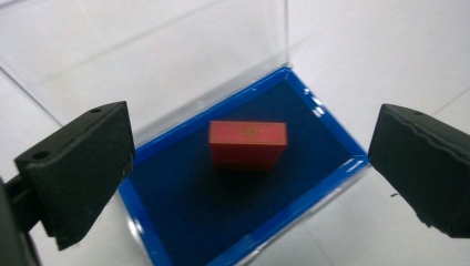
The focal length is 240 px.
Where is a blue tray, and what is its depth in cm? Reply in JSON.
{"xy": [207, 213], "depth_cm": 12.9}
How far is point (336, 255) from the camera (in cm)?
13.6
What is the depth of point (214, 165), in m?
0.14
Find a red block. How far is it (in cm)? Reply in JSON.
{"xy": [248, 143], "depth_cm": 10.3}
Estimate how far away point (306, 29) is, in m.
0.20
